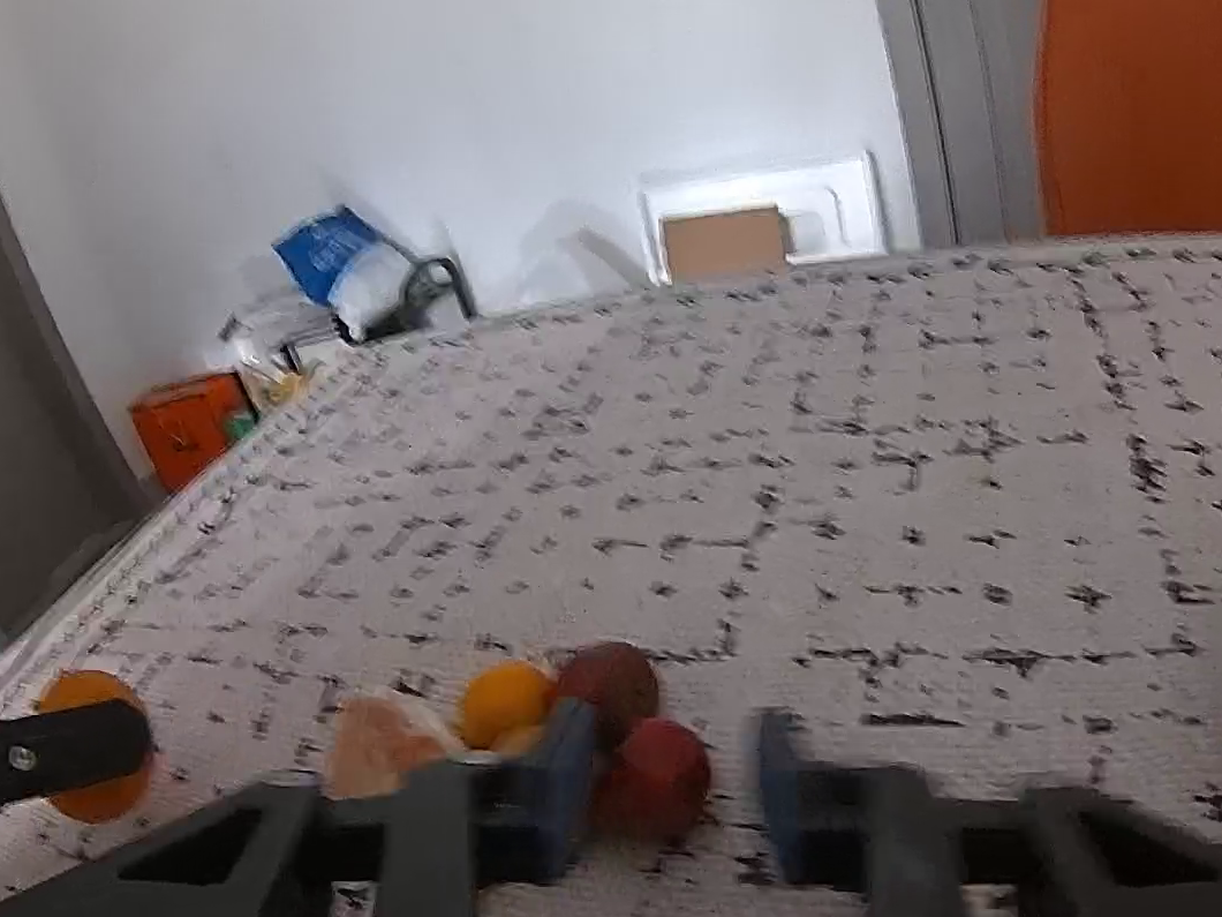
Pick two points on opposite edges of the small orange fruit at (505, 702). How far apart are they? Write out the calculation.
Real size ≈ 2.6 cm
Edge pixels: (455, 730), (552, 677)
Size in pixels = √((552 - 455)² + (730 - 677)²) = 111 px
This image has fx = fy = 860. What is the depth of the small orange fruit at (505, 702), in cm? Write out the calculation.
Depth = focal length · real size / size in pixels = 860 · 2.6 / 111 = 20.1 cm
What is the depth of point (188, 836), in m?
0.073
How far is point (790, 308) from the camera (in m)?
0.375
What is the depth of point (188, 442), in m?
2.175
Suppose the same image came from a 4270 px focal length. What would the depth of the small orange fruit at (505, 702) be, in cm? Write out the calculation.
Depth = focal length · real size / size in pixels = 4270 · 2.6 / 111 = 100.0 cm
